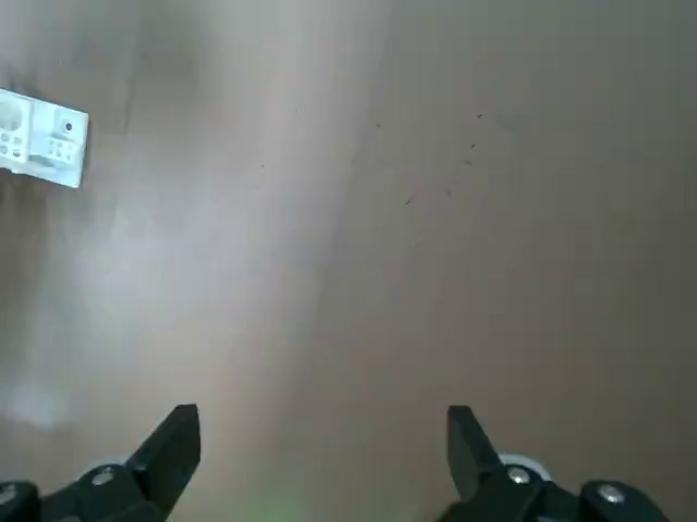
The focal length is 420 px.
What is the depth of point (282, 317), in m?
0.58
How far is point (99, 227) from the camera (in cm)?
57.7
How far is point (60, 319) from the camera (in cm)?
61.0
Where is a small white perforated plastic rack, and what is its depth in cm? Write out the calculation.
Location: (41, 133)
Endpoints: (30, 175), (48, 103)
Span in pixels = sqrt((48 - 30)^2 + (175 - 103)^2) = 74 px
Physical span ≈ 9.7 cm
Distance = focal length * physical span / span in pixels = 420 * 9.7 / 74 = 55.1 cm
